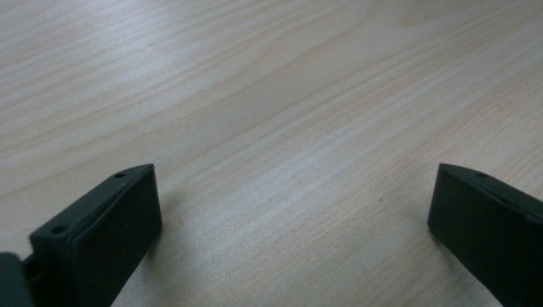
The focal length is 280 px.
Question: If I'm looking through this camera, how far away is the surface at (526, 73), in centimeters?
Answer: Somewhere near 13.4 cm.

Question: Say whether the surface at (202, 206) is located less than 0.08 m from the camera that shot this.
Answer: No

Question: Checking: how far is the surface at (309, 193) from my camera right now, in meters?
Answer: 0.105 m.

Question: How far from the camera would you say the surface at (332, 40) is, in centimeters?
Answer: The depth is 14.4 cm.

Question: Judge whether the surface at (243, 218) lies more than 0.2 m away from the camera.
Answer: No

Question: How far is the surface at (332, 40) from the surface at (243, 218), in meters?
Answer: Roughly 0.102 m.

